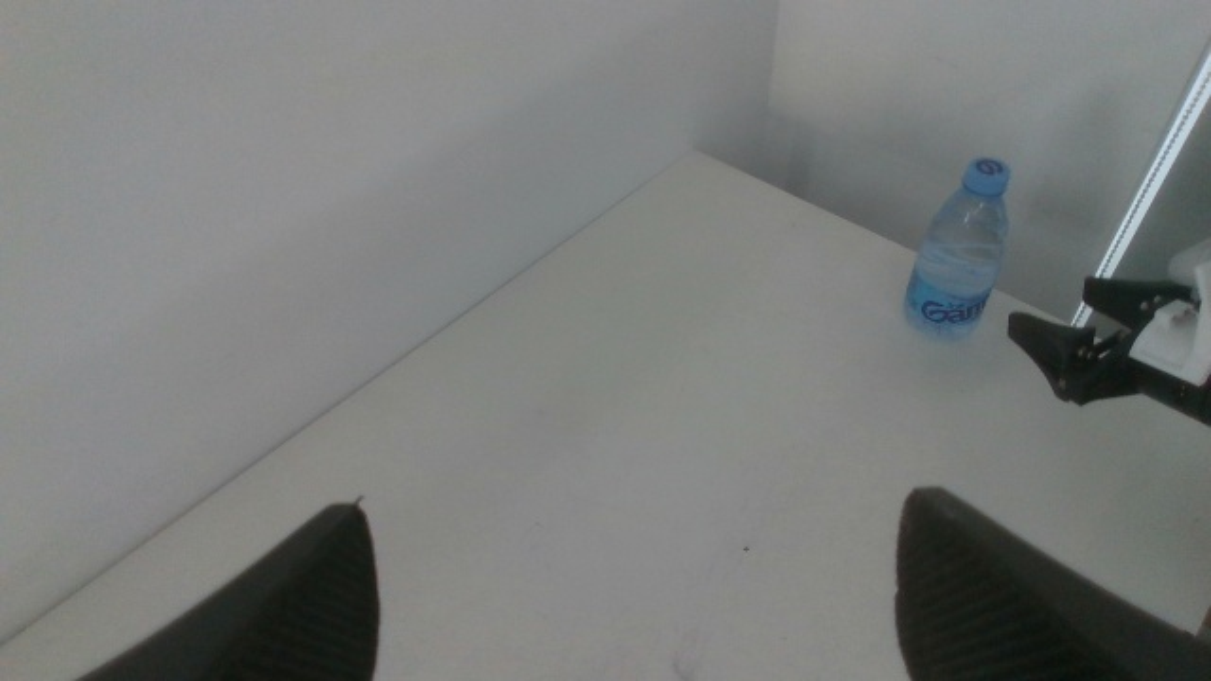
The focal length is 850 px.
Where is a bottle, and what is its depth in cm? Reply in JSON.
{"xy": [956, 250], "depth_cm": 67.1}
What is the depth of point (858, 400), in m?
0.710
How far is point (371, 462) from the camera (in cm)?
69.8
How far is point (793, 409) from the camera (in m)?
0.708
